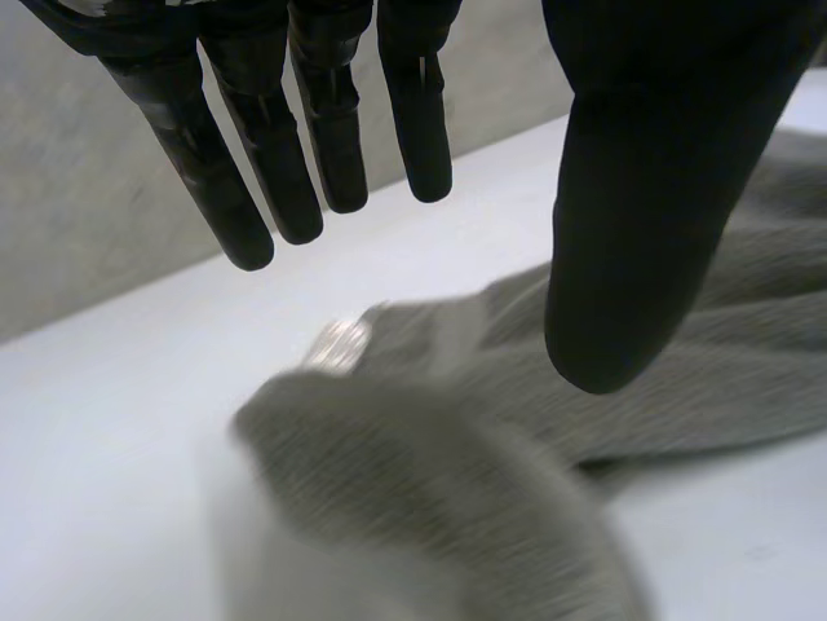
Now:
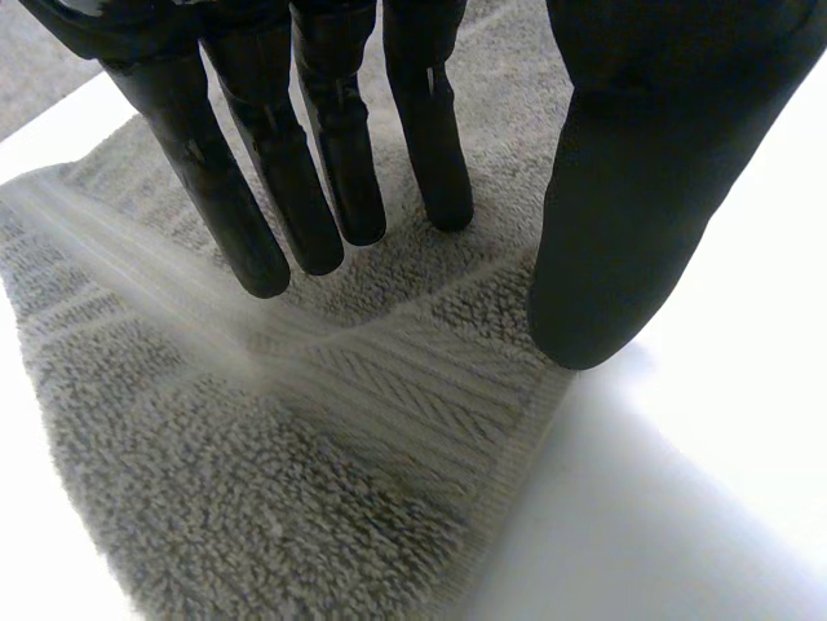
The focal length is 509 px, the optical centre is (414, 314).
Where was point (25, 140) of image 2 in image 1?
[111, 320]
